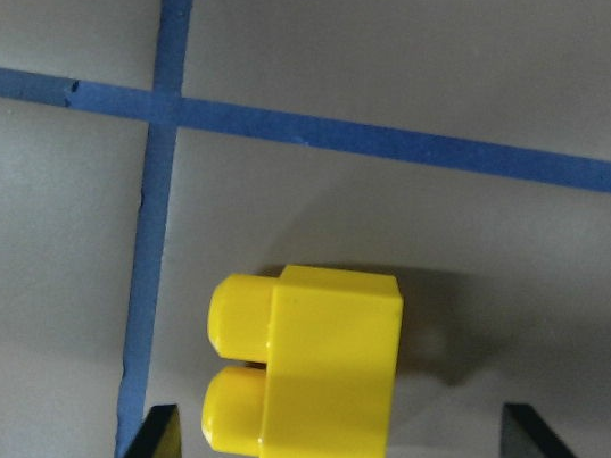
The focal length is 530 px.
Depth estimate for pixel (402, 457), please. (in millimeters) About 188 millimeters
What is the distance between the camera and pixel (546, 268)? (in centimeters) About 17.5 centimeters
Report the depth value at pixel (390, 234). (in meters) About 0.178 meters
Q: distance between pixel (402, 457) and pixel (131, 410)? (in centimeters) About 9.9 centimeters
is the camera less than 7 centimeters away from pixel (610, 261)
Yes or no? No
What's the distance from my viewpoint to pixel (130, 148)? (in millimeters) About 181 millimeters
